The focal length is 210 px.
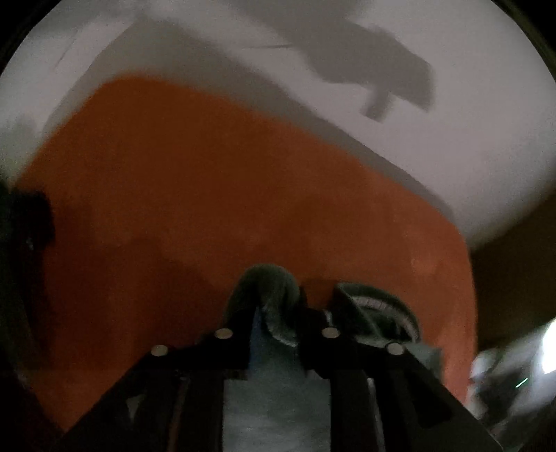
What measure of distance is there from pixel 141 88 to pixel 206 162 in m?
0.30

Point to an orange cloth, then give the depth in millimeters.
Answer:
(209, 195), 279 millimeters

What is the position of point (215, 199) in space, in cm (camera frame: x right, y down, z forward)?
(-8.3, -4.6, 27.9)

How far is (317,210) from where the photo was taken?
330mm

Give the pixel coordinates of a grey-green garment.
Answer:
(275,306)

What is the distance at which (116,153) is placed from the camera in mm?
258

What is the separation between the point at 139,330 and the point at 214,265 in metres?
0.12

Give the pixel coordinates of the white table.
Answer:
(452,132)

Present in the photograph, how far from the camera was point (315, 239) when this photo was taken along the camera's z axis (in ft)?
1.01

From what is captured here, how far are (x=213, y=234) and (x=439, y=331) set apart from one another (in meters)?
0.47

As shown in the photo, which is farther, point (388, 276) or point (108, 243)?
point (388, 276)

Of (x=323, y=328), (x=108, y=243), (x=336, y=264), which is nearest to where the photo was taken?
(x=323, y=328)

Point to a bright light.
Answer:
[549, 348]

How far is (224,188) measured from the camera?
290 mm

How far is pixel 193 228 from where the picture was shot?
0.833ft

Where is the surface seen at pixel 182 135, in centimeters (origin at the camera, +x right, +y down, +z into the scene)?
(-15.8, -16.3, 30.7)

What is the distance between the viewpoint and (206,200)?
0.27 meters

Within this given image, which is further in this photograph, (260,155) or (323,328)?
(260,155)

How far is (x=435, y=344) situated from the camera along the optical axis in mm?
301

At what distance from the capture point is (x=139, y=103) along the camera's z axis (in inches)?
12.26

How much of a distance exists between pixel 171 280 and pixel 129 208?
4.58 inches
